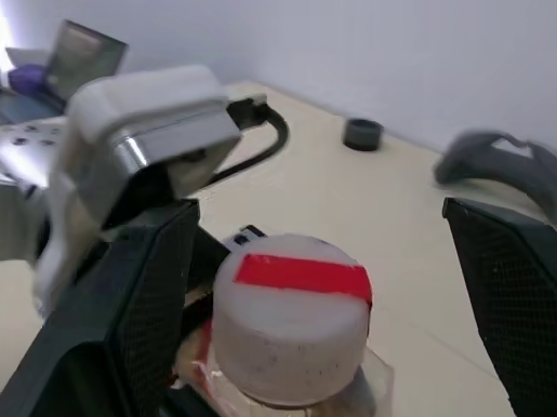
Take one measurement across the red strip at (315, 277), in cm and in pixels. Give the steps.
Physical span: about 3.3 cm
Opposite edges: (242, 263), (371, 288)
Span in the image = sqrt((371 - 242)^2 + (288 - 263)^2) = 131 px
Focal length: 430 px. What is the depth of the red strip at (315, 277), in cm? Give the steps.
Depth = focal length * physical span / span in the image = 430 * 3.3 / 131 = 10.8 cm
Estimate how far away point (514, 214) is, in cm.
8.2
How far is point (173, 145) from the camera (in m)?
0.117
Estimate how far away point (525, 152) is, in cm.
56.2
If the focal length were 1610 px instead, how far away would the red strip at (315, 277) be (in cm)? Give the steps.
Depth = focal length * physical span / span in the image = 1610 * 3.3 / 131 = 40.6 cm
